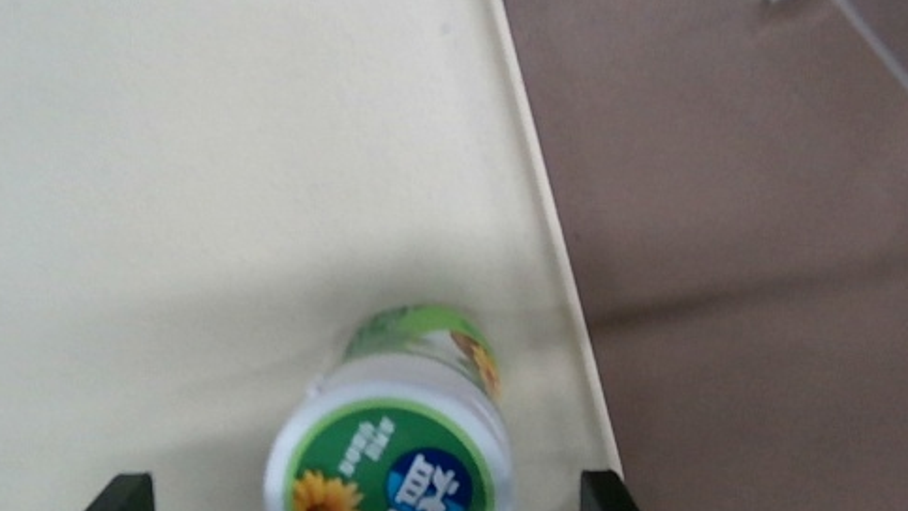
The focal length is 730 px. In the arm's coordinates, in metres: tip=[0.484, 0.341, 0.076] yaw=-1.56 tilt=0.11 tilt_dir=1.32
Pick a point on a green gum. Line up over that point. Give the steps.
Green gum: at (390, 498)
Spot straight below the gripper: (379, 467)
Offset right in the picture ≈ 0.002 m
Offset up in the picture ≈ -0.007 m
Picture right, in the arm's axes = (cos(yaw), sin(yaw)) = (cos(-1.56), sin(-1.56)) = (0.011, -1.000)
Picture up, in the arm's axes = (-sin(yaw), cos(yaw)) = (1.000, 0.011)
Move = offset right × picture right + offset up × picture up = 0.002 × (0.011, -1.000) + (-0.007) × (1.000, 0.011) = (-0.007, -0.002) m
New position = tip + move = (0.484, 0.341) + (-0.007, -0.002) = (0.477, 0.339) m
Length of the move = √((-0.007)² + (-0.002)²) = 0.007 m
Lined up before the move (within 0.02 m)? 0.007 < 0.02, so yes
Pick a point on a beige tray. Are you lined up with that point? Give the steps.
Beige tray: at (93, 154)
Spot straight below the gripper: (379, 467)
Offset right in the picture ≈ -0.107 m
Offset up in the picture ≈ 0.072 m
Picture right, in the arm's axes = (cos(yaw), sin(yaw)) = (cos(-1.56), sin(-1.56)) = (0.011, -1.000)
Picture up, in the arm's axes = (-sin(yaw), cos(yaw)) = (1.000, 0.011)
Move = offset right × picture right + offset up × picture up = -0.107 × (0.011, -1.000) + 0.072 × (1.000, 0.011) = (0.071, 0.108) m
New position = tip + move = (0.484, 0.341) + (0.071, 0.108) = (0.555, 0.449) m
Length of the move = √(0.071² + 0.108²) = 0.129 m
Lined up (within 0.02 m)? 0.129 ≥ 0.02, so no
